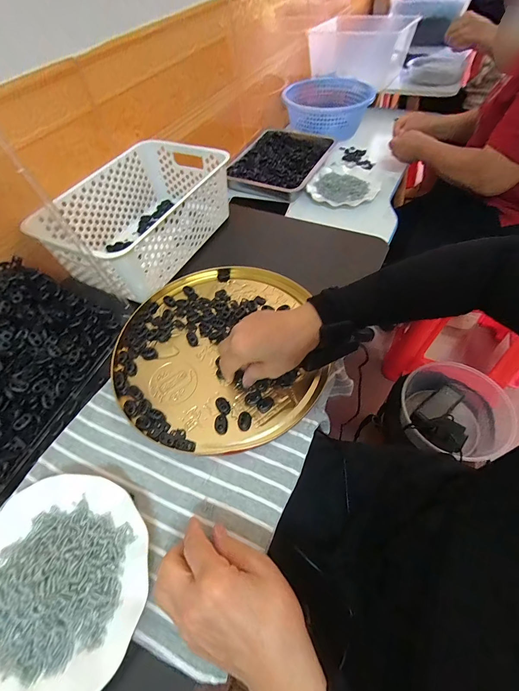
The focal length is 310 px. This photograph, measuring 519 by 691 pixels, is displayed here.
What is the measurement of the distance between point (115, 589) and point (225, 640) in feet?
0.406

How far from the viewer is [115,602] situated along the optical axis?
27.6cm

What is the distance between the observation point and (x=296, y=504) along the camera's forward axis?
432mm

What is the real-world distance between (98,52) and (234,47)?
0.464 metres

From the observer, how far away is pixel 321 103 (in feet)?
3.746

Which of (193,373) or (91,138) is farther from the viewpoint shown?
(91,138)

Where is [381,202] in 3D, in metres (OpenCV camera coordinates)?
(0.300, -0.353, 0.774)

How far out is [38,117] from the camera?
0.457 meters

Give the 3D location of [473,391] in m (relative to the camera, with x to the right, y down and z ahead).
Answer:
(0.530, 0.114, 0.778)

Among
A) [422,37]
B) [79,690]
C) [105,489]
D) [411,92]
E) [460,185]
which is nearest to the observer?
[79,690]

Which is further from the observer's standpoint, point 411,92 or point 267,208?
point 411,92

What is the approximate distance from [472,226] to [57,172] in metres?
0.875

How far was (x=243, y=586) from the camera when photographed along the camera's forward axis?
0.231 metres

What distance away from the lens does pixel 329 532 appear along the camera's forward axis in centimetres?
40.9

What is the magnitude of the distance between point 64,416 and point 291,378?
0.961 ft

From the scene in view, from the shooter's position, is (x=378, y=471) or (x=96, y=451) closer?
(x=96, y=451)

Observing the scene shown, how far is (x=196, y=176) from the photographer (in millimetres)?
622

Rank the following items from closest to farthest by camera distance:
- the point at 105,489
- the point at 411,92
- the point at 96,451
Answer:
1. the point at 105,489
2. the point at 96,451
3. the point at 411,92

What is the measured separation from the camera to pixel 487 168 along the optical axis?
2.122 feet

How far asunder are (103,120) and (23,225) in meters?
0.234

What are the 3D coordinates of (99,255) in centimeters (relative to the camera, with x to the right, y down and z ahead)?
(-21.1, -11.9, 41.4)

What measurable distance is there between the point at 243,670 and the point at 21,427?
1.122 feet

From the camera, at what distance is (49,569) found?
0.937 ft
